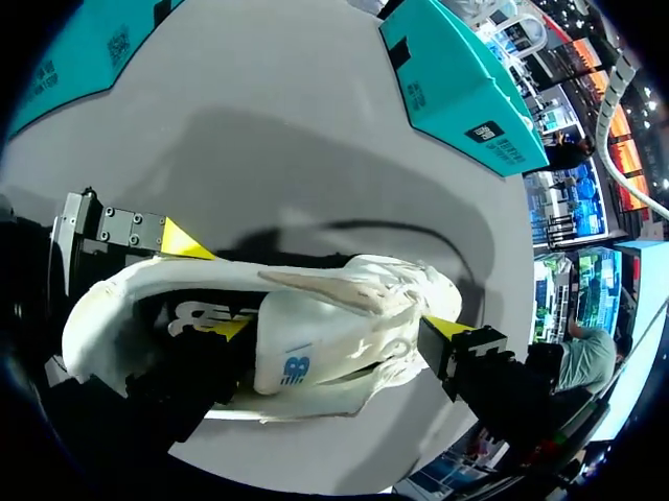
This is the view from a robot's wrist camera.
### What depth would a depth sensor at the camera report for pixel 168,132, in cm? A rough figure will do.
14 centimeters

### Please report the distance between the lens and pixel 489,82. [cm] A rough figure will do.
16 centimeters

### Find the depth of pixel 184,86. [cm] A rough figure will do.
14 centimeters

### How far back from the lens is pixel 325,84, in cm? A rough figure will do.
22 centimeters

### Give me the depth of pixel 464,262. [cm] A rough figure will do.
29 centimeters

